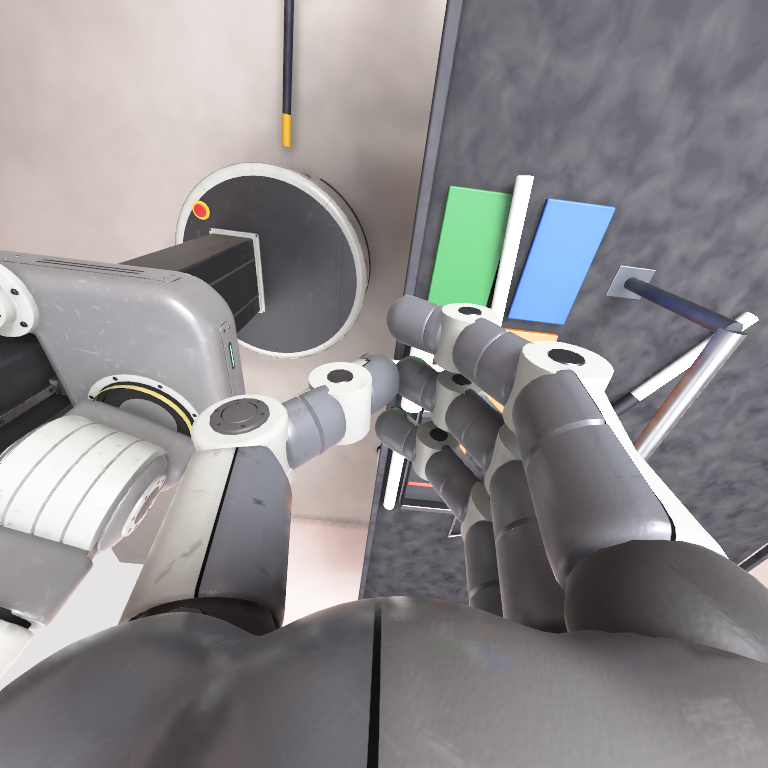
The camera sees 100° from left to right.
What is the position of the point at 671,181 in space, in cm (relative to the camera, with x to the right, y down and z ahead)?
(39.8, -28.1, 44.5)

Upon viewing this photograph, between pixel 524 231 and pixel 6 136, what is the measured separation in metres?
1.660

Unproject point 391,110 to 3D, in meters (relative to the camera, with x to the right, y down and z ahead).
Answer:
(0.023, -0.842, 0.988)

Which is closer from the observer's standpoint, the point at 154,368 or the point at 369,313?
the point at 154,368

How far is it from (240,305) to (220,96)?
26.36 inches

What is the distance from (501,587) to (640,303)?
0.639m

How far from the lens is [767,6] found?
35.5 cm

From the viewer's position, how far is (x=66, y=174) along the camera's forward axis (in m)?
1.105

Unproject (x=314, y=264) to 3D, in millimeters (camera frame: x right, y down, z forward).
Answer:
(-215, -369, 991)

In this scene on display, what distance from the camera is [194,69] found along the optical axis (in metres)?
0.951

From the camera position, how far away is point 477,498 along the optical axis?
121 millimetres

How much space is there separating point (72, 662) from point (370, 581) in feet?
3.972

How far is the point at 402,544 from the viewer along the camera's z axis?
0.946 m

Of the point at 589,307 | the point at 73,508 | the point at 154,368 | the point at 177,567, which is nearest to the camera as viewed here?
the point at 177,567

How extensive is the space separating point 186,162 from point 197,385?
109.6cm

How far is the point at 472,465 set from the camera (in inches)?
5.58

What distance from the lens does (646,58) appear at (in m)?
0.380

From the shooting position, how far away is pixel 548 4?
1.178 ft

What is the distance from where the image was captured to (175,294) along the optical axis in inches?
13.70

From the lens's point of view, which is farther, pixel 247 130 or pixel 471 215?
pixel 247 130

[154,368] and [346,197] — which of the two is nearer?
[154,368]

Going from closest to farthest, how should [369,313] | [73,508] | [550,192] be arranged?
[73,508]
[550,192]
[369,313]

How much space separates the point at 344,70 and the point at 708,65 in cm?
92.7
